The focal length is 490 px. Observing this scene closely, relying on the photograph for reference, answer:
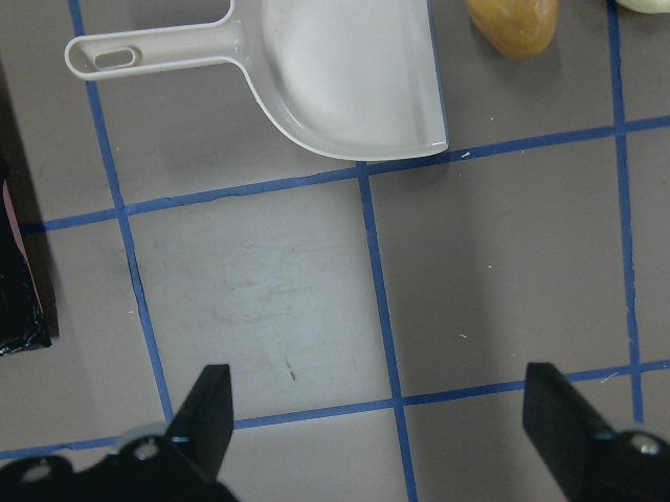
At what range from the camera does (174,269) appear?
484 mm

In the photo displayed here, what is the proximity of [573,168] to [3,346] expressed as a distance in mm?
557

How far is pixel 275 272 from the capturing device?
1.580 ft

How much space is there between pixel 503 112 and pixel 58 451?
1.882ft

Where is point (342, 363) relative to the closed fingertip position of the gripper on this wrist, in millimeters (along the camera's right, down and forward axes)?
(-12, 77, 336)

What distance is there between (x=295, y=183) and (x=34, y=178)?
256 mm

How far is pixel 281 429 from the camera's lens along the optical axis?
51.1 cm

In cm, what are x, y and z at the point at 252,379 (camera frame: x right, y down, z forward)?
(-9.3, 13.3, 50.2)

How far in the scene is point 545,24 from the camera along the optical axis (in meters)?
0.398

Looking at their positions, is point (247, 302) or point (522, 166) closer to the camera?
point (522, 166)

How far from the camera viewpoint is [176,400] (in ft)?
1.669

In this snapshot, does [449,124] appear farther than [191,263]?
No

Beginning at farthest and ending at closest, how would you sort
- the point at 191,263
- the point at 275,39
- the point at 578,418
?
the point at 191,263, the point at 275,39, the point at 578,418

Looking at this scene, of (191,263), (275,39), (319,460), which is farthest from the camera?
(319,460)

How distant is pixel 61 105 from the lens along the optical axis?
46.2cm

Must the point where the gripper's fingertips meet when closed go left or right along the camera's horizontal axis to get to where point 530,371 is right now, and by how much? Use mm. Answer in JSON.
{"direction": "right", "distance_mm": 42}

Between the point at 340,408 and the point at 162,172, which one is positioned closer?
the point at 162,172

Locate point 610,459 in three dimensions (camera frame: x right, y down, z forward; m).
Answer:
(0.051, 0.040, 0.093)

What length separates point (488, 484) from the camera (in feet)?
1.683

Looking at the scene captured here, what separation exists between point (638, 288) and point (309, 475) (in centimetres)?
38.3

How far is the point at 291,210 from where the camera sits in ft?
1.546

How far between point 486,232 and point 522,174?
0.064 metres

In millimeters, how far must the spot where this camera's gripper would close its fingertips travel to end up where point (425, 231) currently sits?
323

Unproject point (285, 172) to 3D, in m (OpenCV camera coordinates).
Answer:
(-0.055, -0.074, 0.465)

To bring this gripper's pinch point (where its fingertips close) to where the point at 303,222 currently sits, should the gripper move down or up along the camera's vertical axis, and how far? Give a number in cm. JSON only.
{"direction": "up", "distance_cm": 6.5}

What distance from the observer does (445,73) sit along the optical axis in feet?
1.464

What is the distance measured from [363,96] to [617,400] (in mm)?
391
